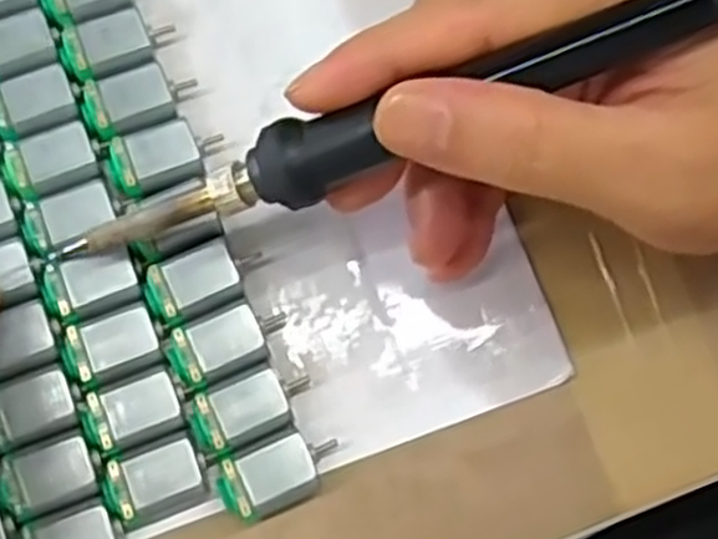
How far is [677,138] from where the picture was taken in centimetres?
20.0

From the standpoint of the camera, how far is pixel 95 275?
0.858 feet

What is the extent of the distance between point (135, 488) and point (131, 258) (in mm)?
64

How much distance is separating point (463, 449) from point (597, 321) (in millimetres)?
56

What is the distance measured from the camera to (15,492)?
24.7 centimetres

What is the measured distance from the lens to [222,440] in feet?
0.826

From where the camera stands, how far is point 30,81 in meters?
0.273

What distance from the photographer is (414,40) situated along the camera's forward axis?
0.212 m

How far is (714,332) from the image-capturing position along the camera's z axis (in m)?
0.278

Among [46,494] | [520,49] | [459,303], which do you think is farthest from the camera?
[459,303]

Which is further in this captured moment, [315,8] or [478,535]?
[315,8]

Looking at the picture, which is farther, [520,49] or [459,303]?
[459,303]

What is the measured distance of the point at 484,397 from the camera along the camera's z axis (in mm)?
270

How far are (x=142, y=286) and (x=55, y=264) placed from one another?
0.083ft

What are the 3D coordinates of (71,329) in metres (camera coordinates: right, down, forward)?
(-0.081, 0.017, 0.257)

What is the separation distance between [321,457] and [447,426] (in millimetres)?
38

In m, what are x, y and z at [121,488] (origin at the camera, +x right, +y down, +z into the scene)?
(-0.064, 0.059, 0.248)

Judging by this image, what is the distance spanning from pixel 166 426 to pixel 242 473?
25 mm

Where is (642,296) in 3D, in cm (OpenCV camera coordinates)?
(8.6, 0.8, 27.9)

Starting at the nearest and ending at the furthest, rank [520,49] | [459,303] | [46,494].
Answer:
[520,49] → [46,494] → [459,303]

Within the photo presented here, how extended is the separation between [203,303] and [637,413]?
132 mm

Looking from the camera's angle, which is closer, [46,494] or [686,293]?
[46,494]

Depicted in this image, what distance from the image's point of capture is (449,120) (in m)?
0.198
